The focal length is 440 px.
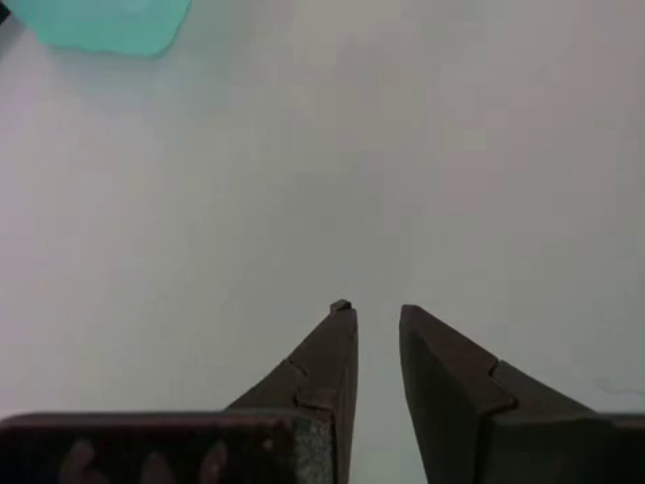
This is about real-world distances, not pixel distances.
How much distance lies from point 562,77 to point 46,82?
39.1 cm

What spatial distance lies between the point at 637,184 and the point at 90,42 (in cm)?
40.9

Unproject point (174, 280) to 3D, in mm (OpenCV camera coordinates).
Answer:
(-90, 23, 269)

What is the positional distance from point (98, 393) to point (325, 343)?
215 millimetres

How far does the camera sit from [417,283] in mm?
260

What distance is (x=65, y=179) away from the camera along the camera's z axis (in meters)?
0.303

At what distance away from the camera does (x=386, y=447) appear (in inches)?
8.83

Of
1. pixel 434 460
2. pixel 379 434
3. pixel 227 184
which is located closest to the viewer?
pixel 434 460

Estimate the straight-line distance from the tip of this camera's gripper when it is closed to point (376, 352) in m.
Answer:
0.143

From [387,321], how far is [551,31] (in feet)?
0.889

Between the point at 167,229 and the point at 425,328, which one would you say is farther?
the point at 167,229

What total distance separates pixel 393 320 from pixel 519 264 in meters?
0.086

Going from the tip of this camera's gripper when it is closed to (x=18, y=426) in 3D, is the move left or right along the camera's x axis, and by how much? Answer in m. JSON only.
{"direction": "left", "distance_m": 0.039}

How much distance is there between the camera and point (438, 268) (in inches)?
10.33

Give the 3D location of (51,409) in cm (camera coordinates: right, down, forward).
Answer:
(-14.9, 9.2, 24.2)

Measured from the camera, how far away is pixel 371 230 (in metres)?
0.275

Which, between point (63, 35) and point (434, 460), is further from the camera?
point (63, 35)

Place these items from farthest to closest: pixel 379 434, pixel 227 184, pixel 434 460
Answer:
pixel 227 184 → pixel 379 434 → pixel 434 460

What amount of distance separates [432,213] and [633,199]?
0.435ft

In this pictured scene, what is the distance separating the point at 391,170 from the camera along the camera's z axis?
292 millimetres

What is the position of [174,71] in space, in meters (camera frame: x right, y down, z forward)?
(-0.113, -0.130, 0.338)

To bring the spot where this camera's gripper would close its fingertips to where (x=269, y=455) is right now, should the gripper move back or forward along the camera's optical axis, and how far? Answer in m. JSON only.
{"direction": "back", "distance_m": 0.073}

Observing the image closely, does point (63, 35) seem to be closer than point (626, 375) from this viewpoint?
No

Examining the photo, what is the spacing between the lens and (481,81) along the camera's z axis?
0.319m

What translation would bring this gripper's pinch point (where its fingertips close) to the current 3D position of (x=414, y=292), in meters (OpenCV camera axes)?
(0.041, 0.010, 0.148)

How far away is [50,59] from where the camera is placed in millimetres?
349

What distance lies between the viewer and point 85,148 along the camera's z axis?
12.29 inches
